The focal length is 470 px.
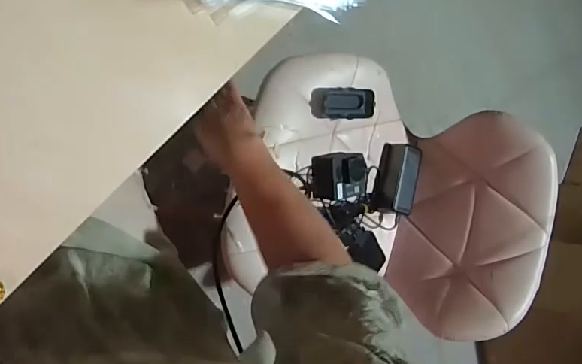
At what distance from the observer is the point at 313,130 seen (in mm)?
798

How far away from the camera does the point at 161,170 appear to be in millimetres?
1082

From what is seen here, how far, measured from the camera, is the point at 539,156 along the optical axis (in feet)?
2.522

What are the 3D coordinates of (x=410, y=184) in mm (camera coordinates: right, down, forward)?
(232, 6, 877)

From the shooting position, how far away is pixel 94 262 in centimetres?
47.2

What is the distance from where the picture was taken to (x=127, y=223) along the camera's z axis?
0.525 metres

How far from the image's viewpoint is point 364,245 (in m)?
0.846

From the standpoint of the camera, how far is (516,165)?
790mm

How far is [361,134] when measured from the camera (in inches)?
33.87

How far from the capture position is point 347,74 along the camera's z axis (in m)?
0.802

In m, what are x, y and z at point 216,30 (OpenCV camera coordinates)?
(-0.052, -0.112, 0.329)
